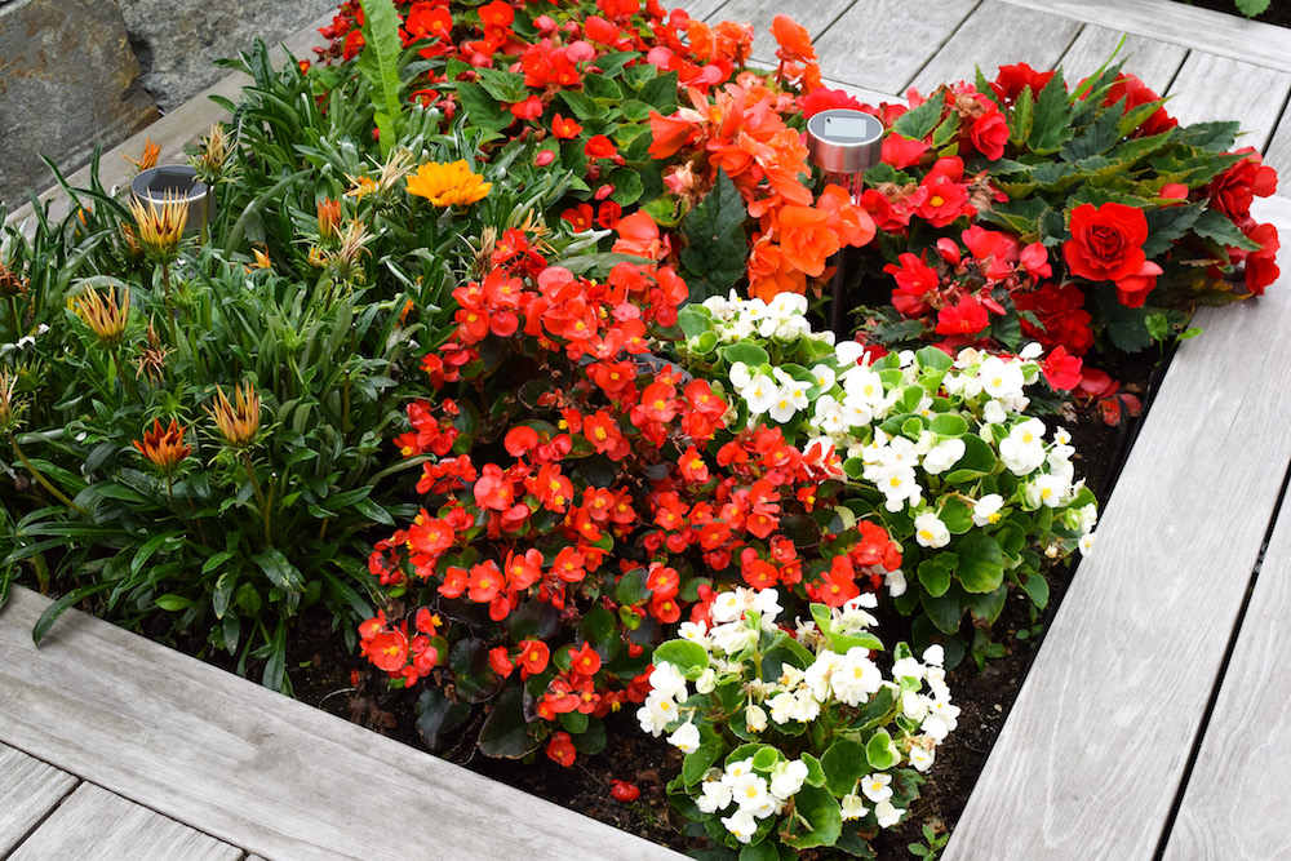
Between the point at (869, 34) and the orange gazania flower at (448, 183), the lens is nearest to the orange gazania flower at (448, 183).
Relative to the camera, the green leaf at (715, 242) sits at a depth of 1.62 m.
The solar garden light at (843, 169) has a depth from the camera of 1.55 m.
